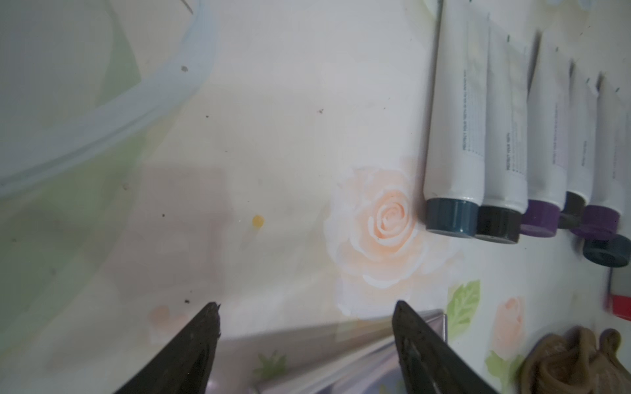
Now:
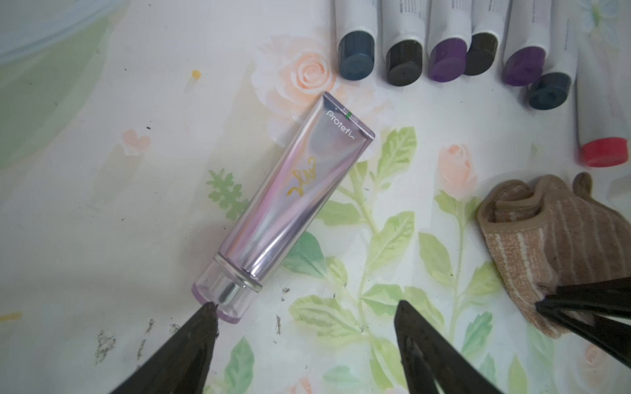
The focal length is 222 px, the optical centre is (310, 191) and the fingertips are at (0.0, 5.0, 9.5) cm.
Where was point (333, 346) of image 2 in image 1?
out of view
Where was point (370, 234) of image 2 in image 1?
out of view
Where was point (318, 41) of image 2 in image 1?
[404, 176]
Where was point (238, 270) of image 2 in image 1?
out of view
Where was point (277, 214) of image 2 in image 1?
out of view
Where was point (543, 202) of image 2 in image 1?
[585, 374]
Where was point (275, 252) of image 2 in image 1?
out of view
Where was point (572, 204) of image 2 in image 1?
[608, 379]
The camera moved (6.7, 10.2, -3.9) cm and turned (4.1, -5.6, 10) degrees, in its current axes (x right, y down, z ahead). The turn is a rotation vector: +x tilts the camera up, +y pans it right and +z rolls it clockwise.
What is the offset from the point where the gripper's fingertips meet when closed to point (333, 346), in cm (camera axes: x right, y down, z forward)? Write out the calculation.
In image 1: out of view, so can't triangulate
Depth by eye ≈ 15.6 cm
Right of the camera ≈ 1.6 cm
Down from the camera ≈ 10.3 cm
From the fingertips = (right, down, depth) − fingertips = (1.6, 10.3, 15.6) − (0.0, 5.0, 9.5) = (1.6, 5.3, 6.1) cm
Would closing now pinch that exact spot? no
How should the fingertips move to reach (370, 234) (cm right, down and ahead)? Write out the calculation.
In image 1: out of view, so can't triangulate
Depth by eye ≈ 17.0 cm
Right of the camera ≈ 4.6 cm
Down from the camera ≈ 3.1 cm
From the fingertips = (right, down, depth) − fingertips = (4.6, 3.1, 17.0) − (0.0, 5.0, 9.5) = (4.6, -1.9, 7.5) cm
Would closing now pinch that exact spot? no
